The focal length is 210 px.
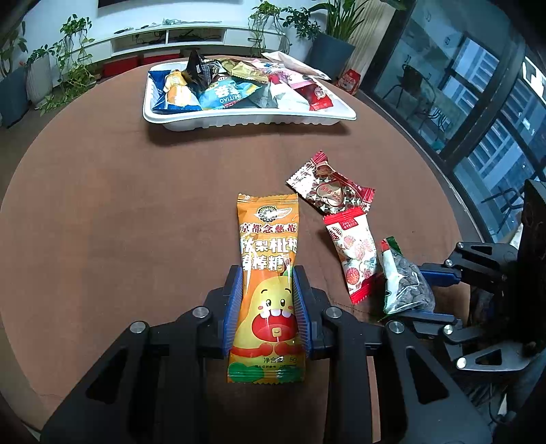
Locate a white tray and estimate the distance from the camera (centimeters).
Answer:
[239, 120], 21.6 centimeters

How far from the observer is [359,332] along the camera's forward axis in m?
0.063

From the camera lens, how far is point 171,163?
0.600ft

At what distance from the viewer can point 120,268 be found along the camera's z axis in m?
0.121

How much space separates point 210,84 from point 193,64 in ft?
0.120

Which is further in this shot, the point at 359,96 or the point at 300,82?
the point at 359,96

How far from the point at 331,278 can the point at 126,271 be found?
0.151m

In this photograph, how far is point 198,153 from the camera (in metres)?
0.197

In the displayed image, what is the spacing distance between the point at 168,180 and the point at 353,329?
0.177 m

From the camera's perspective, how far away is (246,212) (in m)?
0.147

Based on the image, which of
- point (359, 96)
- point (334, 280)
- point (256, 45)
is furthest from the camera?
point (359, 96)

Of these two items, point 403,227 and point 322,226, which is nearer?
point 322,226

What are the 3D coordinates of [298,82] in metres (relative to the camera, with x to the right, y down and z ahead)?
(0.045, -0.196, 0.254)

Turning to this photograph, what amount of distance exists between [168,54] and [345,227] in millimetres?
2170

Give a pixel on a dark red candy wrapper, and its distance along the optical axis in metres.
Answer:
[329,188], 0.172 metres

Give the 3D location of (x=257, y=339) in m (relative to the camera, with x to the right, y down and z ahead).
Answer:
(-0.006, 0.067, 0.103)

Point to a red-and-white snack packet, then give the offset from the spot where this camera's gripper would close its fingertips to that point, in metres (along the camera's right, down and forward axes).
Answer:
(355, 253), offset (0.066, -0.009, 0.016)

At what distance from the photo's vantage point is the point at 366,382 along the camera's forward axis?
0.041 meters

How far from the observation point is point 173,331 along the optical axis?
6.2 centimetres

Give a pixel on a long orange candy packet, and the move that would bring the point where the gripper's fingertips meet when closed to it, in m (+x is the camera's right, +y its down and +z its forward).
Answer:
[268,246], offset (0.001, -0.017, 0.002)

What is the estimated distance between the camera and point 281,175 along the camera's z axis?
20.6cm
